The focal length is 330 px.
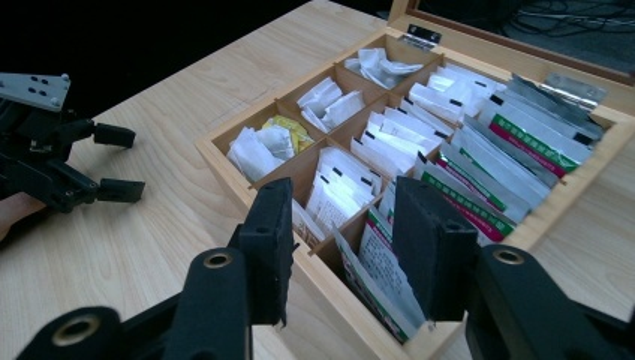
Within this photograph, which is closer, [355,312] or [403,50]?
[355,312]

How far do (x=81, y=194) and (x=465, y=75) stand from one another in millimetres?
355

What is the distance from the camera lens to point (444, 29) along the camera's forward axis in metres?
0.297

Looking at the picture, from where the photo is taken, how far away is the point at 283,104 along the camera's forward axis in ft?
0.948

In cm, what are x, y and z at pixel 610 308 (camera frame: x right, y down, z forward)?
(19.3, 8.5, 21.4)

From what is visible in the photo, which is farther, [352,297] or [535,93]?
[535,93]

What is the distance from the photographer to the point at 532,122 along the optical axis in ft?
0.684

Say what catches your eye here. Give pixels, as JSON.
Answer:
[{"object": "tea bag", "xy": [381, 282]}]

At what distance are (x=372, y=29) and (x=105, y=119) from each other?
1.331 feet

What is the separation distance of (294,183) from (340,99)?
93mm

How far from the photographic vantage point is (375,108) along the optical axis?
0.269 m

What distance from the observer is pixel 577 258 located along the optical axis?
0.776 ft

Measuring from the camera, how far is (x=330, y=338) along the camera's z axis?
23.0cm

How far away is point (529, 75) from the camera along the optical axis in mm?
254

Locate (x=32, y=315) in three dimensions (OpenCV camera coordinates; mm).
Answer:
(-246, 117, 280)

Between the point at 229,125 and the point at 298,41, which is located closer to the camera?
the point at 229,125

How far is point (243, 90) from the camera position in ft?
1.447

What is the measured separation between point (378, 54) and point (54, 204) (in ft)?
1.078
